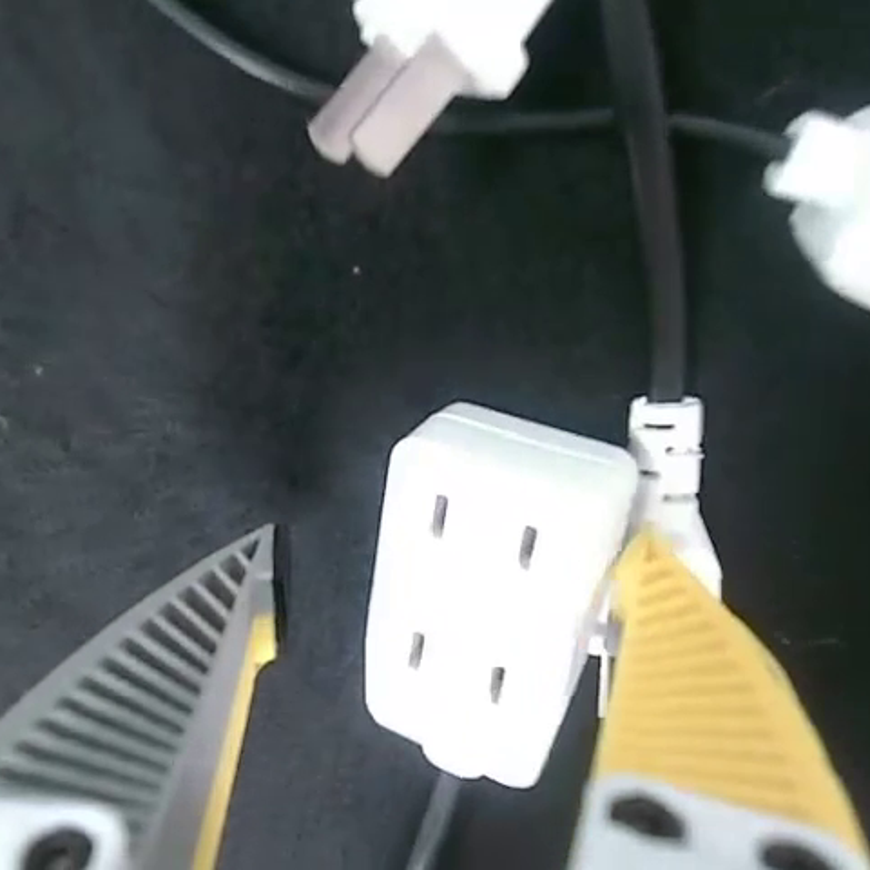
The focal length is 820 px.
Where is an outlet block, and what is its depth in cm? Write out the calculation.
Position in the image: (501, 588)
Endpoints: (429, 762), (529, 421)
Apparent size = sqrt((529 - 429)^2 + (762 - 421)^2) = 355 px
Physical size ≈ 5.2 cm
Depth = focal length * physical size / apparent size = 820 * 5.2 / 355 = 12.0 cm
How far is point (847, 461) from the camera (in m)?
0.126
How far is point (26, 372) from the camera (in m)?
0.125
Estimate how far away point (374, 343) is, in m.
0.121
